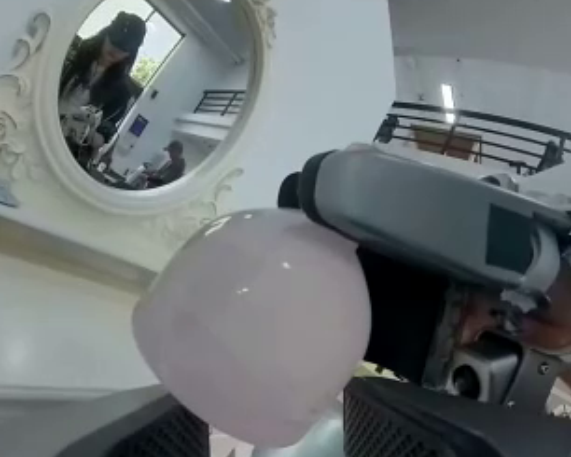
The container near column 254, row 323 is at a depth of 0.073 m.
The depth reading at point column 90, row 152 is 0.537 m.
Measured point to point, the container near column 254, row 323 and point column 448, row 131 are 3.791 m apart.
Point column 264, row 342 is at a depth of 0.072 m.
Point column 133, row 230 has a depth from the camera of 0.635 m.
